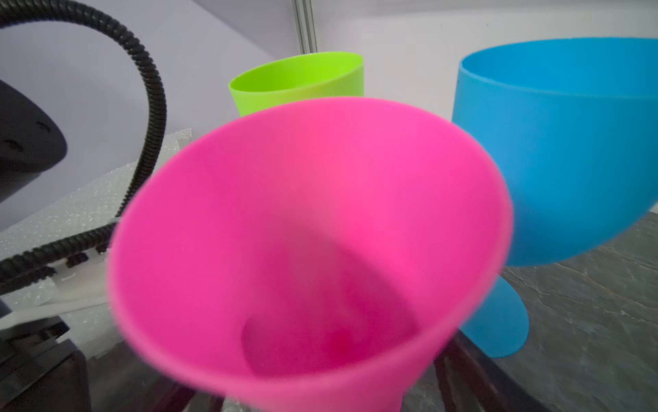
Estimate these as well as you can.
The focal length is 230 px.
Operator: The spot at column 245, row 26 is it farther from camera than the spot at column 538, row 29? Reply YES or NO.
Robot: YES.
Operator: The spot at column 247, row 18 is it farther from camera than the spot at column 537, row 103? Reply YES or NO.
Robot: YES.
Operator: The spot at column 267, row 56 is it farther from camera than the spot at column 530, row 135? Reply YES or NO.
Robot: YES.
Operator: How far off is the spot at column 524, row 321 from whoever took this picture? (in m) Leave out the unit.
Robot: 0.17
